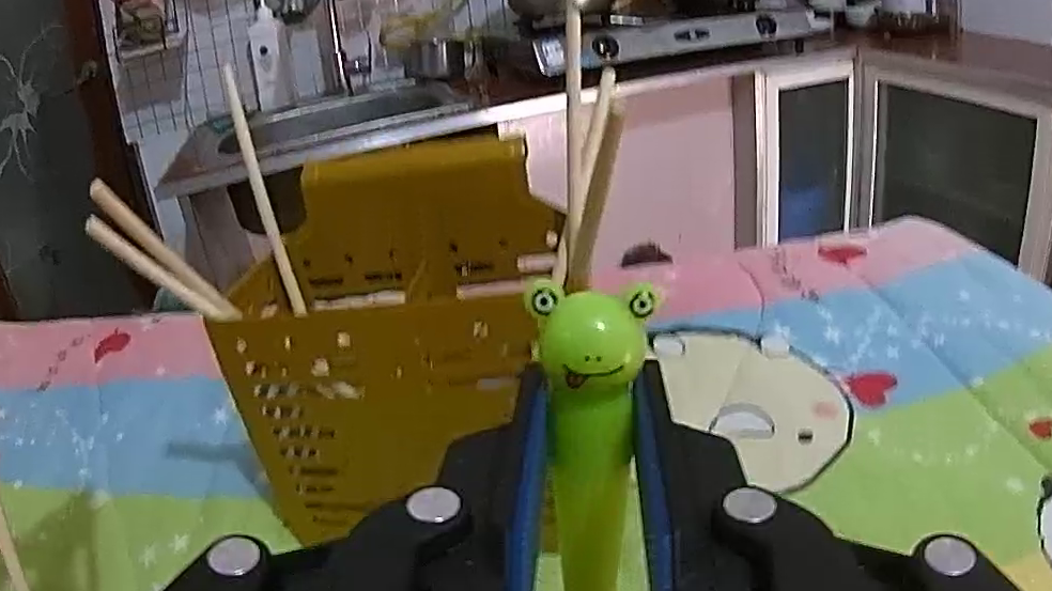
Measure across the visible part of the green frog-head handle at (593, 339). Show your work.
Actual size ≈ 1.8 cm
Edges: (538, 337), (646, 342)
Size in pixels = √((646 - 538)² + (342 - 337)²) = 108 px
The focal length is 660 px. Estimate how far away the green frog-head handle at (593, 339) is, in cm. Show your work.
Distance from the camera = focal length × actual size / size in pixels = 660 × 1.8 / 108 = 11.0 cm
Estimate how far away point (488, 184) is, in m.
0.285
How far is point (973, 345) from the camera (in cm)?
33.2
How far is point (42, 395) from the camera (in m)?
0.363
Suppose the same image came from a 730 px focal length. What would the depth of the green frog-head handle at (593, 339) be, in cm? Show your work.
Distance from the camera = focal length × actual size / size in pixels = 730 × 1.8 / 108 = 12.2 cm
